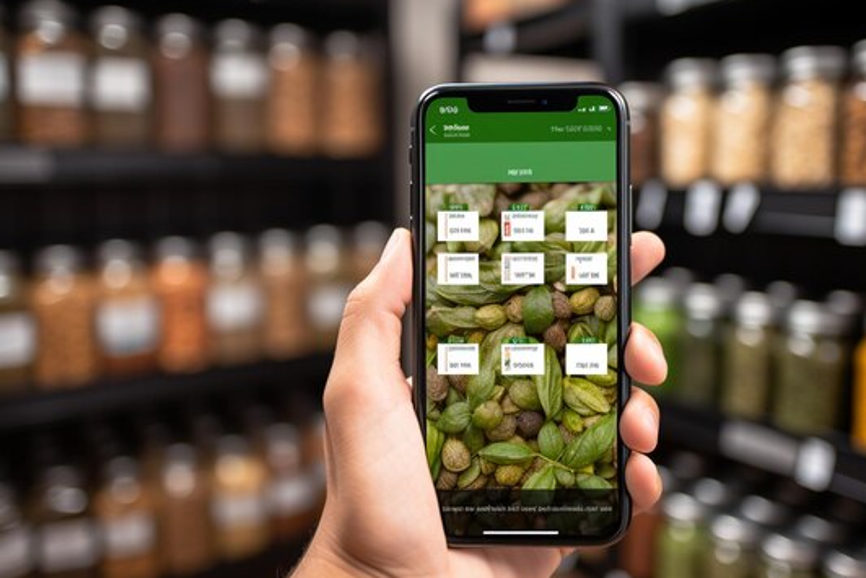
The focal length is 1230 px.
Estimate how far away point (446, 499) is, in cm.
81.4
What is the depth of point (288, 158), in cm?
157.3
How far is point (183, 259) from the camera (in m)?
1.501
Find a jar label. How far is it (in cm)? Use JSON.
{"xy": [51, 78], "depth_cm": 135.8}
